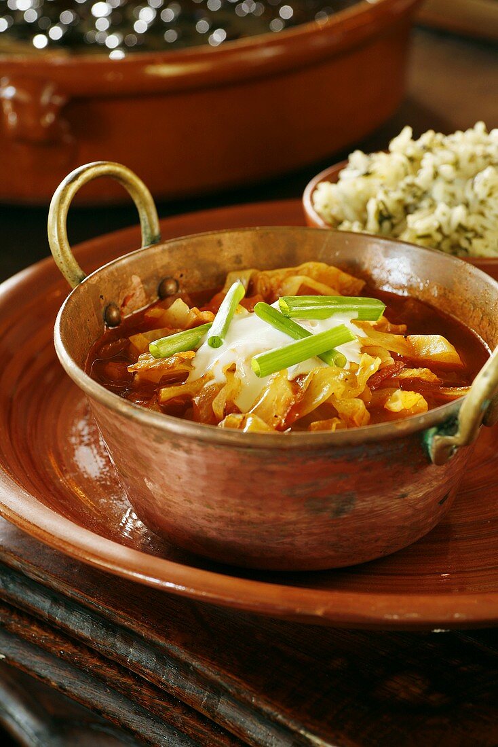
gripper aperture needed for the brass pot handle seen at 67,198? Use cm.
4.3 centimetres or so.
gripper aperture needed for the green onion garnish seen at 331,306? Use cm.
0.8 centimetres or so.
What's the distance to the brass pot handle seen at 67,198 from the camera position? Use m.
It's roughly 0.478 metres from the lens.
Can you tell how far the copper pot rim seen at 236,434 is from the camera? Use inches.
15.3 inches from the camera.
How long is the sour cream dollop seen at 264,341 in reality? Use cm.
Around 6.1 centimetres long.
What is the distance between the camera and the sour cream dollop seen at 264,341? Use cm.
The depth is 45.6 centimetres.
